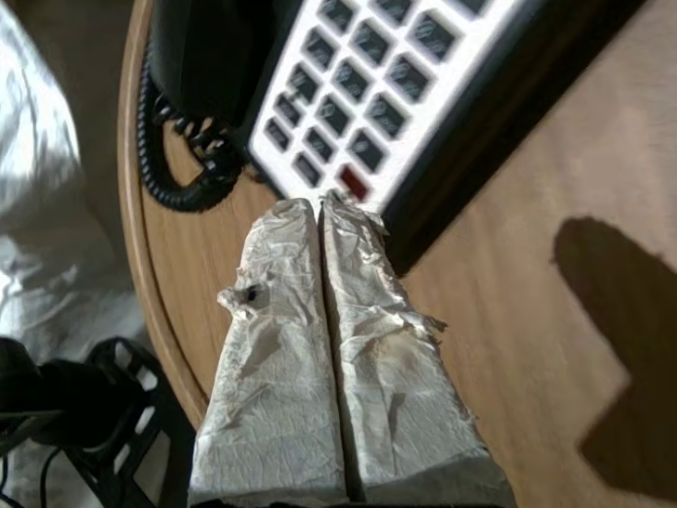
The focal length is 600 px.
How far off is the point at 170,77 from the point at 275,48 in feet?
0.155

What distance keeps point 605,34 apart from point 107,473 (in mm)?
569

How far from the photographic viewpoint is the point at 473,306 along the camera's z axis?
0.234 meters

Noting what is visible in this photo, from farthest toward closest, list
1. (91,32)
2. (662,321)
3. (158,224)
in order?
(91,32) > (158,224) > (662,321)

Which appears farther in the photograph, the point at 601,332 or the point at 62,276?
the point at 62,276

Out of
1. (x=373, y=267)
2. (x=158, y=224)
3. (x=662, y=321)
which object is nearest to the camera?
(x=373, y=267)

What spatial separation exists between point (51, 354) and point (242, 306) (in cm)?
64.0

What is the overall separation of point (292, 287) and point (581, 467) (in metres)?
0.161

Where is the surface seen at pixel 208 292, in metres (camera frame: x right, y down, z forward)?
(-0.077, 0.022, 0.344)

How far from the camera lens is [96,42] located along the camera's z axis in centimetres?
52.1

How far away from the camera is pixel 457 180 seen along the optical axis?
21.3cm

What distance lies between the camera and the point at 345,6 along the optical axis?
0.673 ft

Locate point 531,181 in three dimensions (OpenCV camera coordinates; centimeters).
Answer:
(6.4, -2.5, 21.4)

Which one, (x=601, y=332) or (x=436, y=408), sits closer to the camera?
(x=436, y=408)

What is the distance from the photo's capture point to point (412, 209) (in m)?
0.212

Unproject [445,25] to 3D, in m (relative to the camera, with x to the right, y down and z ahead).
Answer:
(0.030, -0.066, 0.179)

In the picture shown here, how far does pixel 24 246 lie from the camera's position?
56.0 cm

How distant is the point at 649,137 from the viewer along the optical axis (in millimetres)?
189

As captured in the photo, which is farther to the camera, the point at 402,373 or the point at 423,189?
the point at 423,189

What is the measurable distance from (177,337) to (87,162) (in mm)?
260

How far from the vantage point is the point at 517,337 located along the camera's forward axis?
22.3 cm

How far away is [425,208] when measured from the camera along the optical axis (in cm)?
21.5
